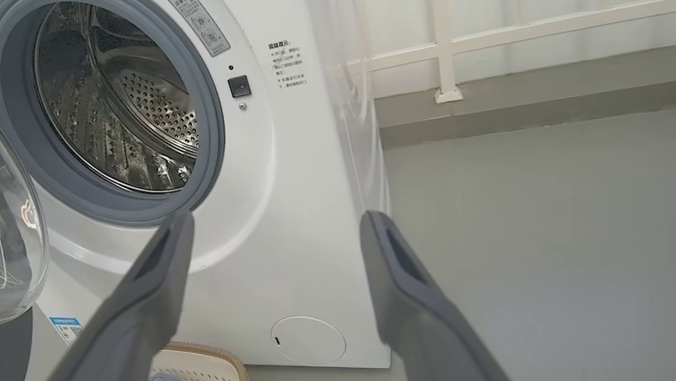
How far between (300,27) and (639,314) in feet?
1.860

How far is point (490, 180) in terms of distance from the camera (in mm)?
948

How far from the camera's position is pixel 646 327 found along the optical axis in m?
0.591

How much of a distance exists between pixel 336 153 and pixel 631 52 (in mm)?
1102

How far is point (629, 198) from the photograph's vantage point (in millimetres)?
807

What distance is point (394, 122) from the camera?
1.108 m

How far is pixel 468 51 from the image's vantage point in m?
1.198

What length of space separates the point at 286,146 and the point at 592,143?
0.820 meters

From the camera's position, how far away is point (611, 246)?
2.359 ft

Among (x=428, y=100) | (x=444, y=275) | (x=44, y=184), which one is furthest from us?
(x=428, y=100)

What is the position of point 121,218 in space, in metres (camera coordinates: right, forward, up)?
(-0.277, 0.506, -0.038)

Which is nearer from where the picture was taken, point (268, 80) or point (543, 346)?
point (268, 80)

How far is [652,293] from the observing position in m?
0.632

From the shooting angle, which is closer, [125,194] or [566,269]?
[125,194]

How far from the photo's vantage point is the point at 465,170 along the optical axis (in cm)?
99.9

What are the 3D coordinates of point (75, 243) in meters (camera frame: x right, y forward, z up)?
(-0.367, 0.545, -0.077)

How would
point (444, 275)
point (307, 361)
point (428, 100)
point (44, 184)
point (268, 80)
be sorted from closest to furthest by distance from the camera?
point (268, 80) → point (44, 184) → point (307, 361) → point (444, 275) → point (428, 100)

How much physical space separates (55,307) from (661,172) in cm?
108.3

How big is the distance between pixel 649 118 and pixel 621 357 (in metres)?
0.681

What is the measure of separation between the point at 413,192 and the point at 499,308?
0.352 m

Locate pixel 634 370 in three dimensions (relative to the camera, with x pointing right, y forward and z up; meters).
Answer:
(0.335, 0.549, -0.204)

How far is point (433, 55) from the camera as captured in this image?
108.4 centimetres

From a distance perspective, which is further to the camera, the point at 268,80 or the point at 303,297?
the point at 303,297
